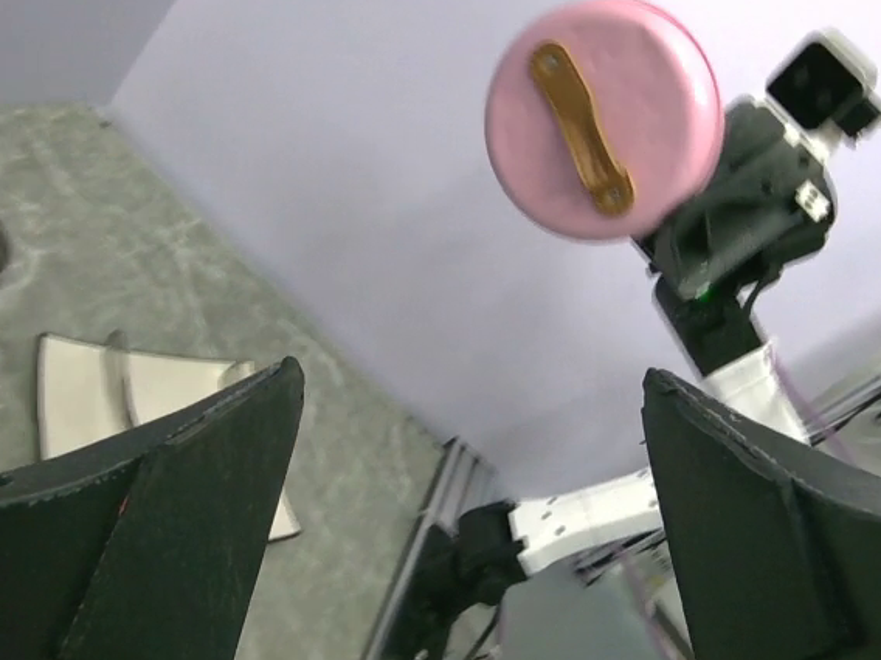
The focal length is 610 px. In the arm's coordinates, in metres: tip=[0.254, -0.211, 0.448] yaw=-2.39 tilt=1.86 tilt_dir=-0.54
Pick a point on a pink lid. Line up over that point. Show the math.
Pink lid: pixel (646, 73)
Where the gripper would land: below the image
Gap right in the image ≈ 0.011 m
Gap up in the image ≈ 0.141 m
Image right, in the arm's axes = (cos(yaw), sin(yaw)) = (cos(-2.39), sin(-2.39)) = (-0.731, -0.683)
Image up, in the arm's axes = (-sin(yaw), cos(yaw)) = (0.683, -0.731)
Move = gap right × image right + gap up × image up = 0.011 × (-0.731, -0.683) + 0.141 × (0.683, -0.731) = (0.088, -0.111) m
Target = tip + move = (0.254, -0.211) + (0.088, -0.111) = (0.342, -0.322) m
Distance to move = √(0.088² + (-0.111)²) = 0.142 m
Lined up already (within 0.02 m)? 0.142 ≥ 0.02, so no
